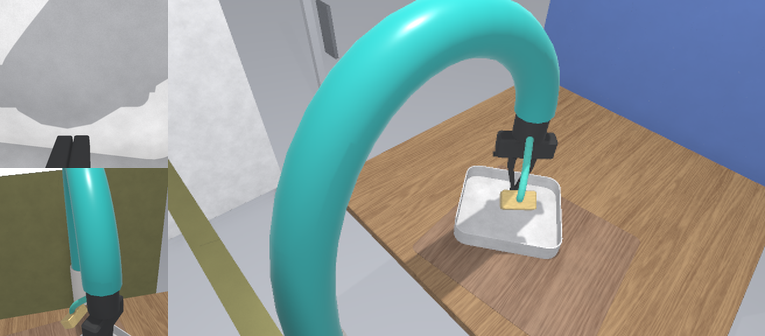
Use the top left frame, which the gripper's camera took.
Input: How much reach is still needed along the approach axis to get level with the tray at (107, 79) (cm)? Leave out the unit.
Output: 6.2
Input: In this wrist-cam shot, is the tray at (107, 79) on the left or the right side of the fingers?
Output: right
